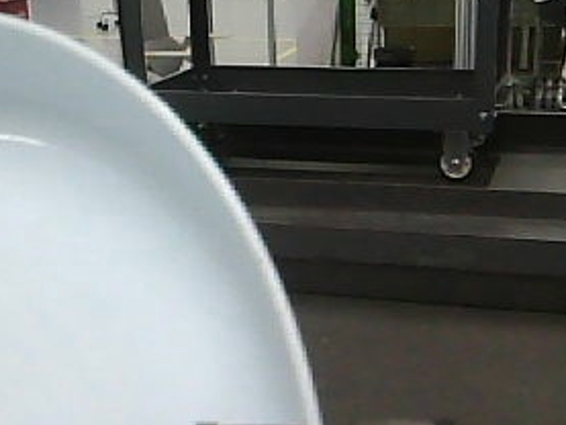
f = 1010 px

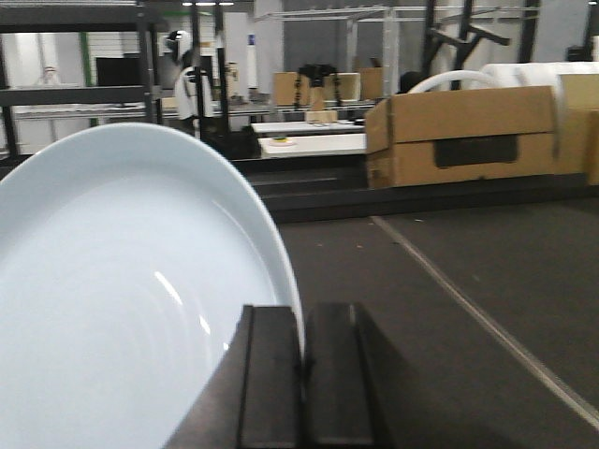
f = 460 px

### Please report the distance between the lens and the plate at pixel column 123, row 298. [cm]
18.5 cm.

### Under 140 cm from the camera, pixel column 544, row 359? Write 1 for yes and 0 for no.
1

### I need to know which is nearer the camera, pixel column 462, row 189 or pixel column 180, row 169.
pixel column 180, row 169

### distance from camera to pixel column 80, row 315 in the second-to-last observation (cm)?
It's 17.4 cm away.

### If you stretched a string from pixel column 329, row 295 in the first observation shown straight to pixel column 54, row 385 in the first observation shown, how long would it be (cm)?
My estimate is 87.8 cm.

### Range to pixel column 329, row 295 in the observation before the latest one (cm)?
Roughly 104.4 cm.

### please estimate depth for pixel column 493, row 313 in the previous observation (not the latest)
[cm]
Pixel column 493, row 313 in the previous observation (not the latest) sits about 99.9 cm away.

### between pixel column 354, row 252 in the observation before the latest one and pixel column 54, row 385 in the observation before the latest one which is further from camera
Pixel column 354, row 252 in the observation before the latest one is the more distant one.

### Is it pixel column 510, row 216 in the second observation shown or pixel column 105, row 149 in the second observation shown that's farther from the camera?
Pixel column 510, row 216 in the second observation shown, by depth.

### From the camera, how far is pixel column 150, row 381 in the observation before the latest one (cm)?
The camera is 16.7 cm from pixel column 150, row 381 in the observation before the latest one.

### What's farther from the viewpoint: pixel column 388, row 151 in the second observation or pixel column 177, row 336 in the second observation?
Pixel column 388, row 151 in the second observation lies farther out.

